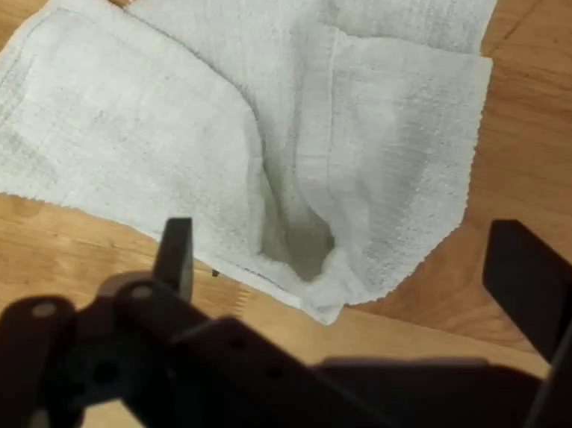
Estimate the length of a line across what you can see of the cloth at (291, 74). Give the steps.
Real size ≈ 22.5 cm
Edges: (32, 16), (479, 117)
Size in the image = √((479 - 32)² + (117 - 16)²) = 458 px
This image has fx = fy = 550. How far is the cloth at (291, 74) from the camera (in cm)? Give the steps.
Depth = focal length × real size / size in the image = 550 × 22.5 / 458 = 27.0 cm
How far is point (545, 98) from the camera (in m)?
0.282
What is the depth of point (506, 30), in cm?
27.6
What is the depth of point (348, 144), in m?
0.264
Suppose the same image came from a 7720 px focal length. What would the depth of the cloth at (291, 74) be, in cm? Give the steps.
Depth = focal length × real size / size in the image = 7720 × 22.5 / 458 = 379.3 cm
